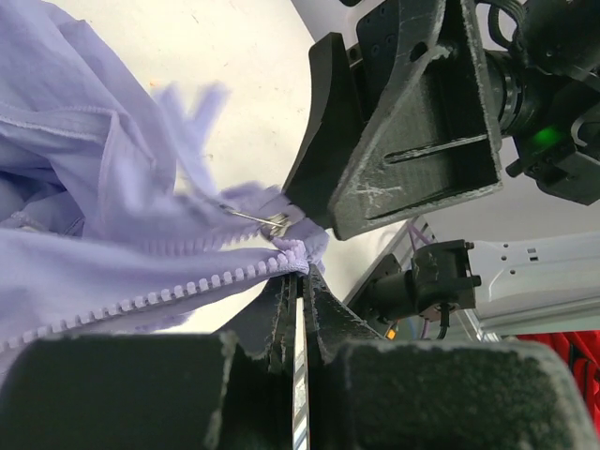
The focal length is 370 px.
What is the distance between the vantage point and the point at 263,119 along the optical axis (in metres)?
0.498

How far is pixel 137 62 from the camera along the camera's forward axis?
38.1 cm

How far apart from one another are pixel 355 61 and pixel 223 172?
0.784 ft

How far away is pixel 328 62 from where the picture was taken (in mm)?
196

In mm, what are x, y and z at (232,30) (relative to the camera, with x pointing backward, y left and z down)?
(-524, 97, -285)

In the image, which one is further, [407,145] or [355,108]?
[355,108]

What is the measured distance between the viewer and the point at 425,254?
462 millimetres

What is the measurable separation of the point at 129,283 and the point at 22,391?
0.144 m

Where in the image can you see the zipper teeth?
(187, 287)

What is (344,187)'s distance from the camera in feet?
0.430

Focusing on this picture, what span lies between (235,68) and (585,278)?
48.8 cm

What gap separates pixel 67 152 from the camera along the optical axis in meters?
0.220

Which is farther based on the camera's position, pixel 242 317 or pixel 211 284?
pixel 211 284

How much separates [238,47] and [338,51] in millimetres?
375

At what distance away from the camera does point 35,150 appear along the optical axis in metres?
0.219

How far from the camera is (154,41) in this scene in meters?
0.408

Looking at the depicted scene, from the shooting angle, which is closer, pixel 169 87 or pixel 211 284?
pixel 211 284

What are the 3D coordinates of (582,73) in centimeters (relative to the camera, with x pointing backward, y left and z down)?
(-19.8, -15.4, -8.4)
